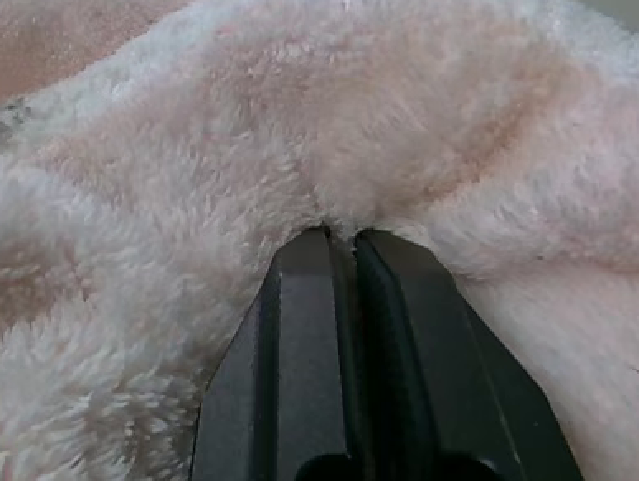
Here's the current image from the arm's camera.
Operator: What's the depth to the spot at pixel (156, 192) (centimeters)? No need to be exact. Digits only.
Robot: 8
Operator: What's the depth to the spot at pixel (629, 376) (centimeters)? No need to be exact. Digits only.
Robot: 8
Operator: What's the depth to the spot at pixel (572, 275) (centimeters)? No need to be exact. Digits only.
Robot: 9
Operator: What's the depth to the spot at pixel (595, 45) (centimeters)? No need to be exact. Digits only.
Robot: 9
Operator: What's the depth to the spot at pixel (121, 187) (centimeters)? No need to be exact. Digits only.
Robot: 8
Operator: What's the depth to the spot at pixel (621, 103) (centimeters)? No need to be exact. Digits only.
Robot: 8
